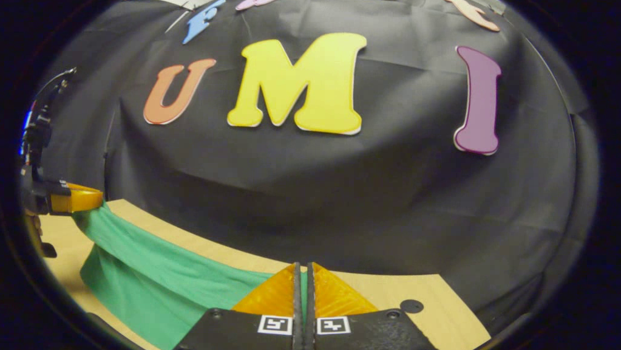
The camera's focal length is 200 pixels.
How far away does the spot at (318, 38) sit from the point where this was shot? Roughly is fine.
16 in

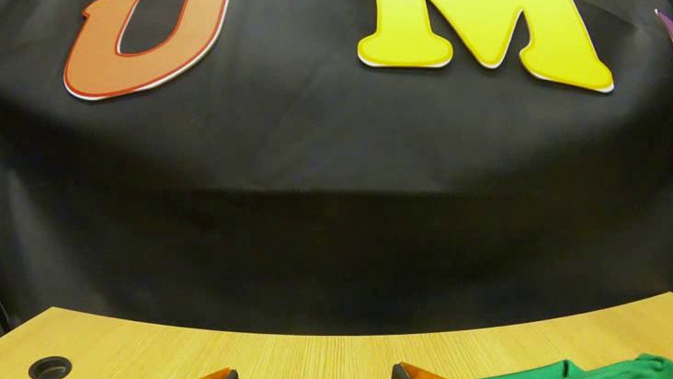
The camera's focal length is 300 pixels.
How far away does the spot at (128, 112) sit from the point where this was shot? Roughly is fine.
11 in

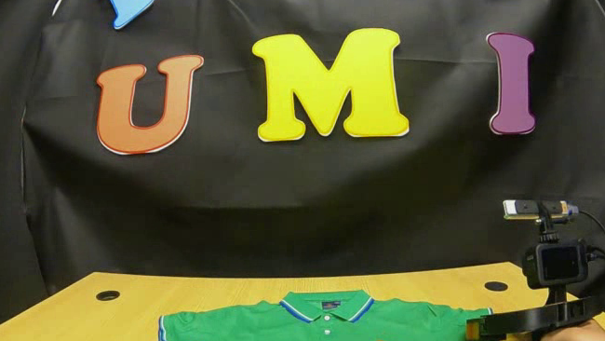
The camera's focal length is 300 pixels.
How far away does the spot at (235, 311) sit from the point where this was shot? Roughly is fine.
18 in

